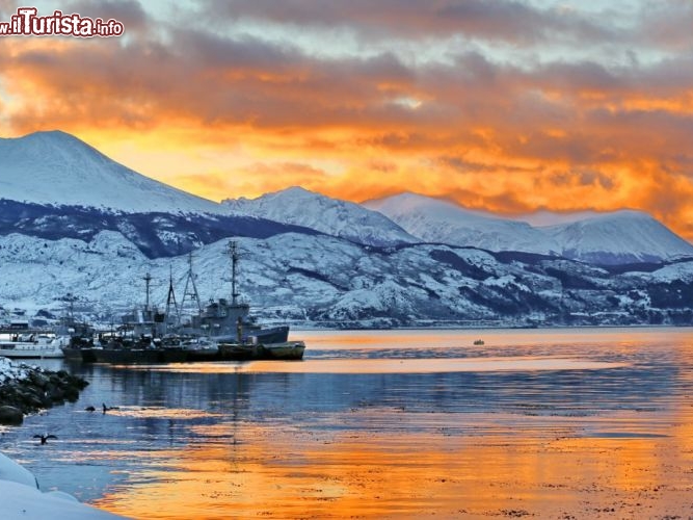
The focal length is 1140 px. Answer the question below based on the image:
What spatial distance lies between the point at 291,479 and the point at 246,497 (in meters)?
3.77

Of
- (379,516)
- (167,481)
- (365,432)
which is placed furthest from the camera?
(365,432)

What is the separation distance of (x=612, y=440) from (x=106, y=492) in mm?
23358

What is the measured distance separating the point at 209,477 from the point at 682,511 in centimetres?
1573

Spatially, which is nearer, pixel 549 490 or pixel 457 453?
pixel 549 490

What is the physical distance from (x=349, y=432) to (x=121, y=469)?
51.8 ft

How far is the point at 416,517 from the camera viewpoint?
3169 centimetres

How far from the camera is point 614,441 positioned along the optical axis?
160 feet

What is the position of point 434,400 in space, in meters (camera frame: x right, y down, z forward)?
(5.85, 9.33, 75.35)

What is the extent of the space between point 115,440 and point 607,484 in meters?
23.5

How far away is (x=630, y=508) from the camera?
32.8 m

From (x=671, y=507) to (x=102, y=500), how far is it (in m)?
16.8

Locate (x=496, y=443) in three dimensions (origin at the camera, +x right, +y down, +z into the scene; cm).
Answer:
(637, 781, 4845)

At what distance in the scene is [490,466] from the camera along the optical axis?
135 feet

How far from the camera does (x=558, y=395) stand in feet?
257

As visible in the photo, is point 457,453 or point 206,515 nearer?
point 206,515

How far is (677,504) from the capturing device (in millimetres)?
33317

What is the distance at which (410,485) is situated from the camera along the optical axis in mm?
37015

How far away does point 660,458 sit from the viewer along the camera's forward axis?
43239 mm

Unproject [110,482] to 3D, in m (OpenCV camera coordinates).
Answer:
(-7.89, 7.42, 37.98)

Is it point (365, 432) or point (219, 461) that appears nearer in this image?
point (219, 461)

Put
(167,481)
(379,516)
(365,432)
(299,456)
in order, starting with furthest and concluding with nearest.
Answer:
(365,432) > (299,456) > (167,481) > (379,516)

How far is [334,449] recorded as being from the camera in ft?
154
